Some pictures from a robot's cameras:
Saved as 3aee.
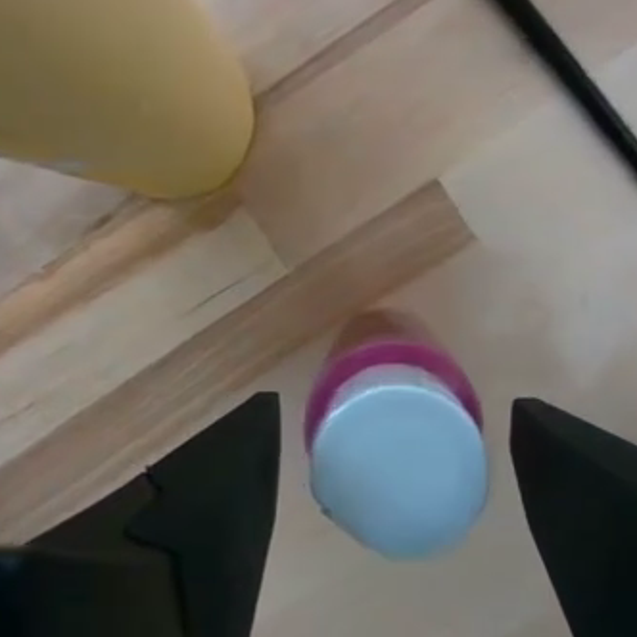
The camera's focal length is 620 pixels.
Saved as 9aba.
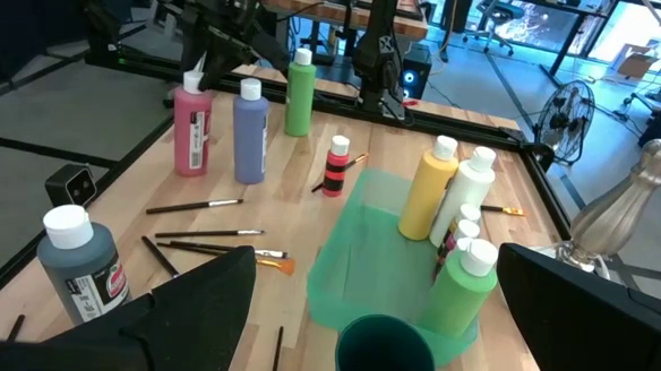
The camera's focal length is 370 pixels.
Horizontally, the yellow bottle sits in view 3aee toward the left.
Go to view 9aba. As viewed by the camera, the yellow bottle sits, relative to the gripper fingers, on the right.
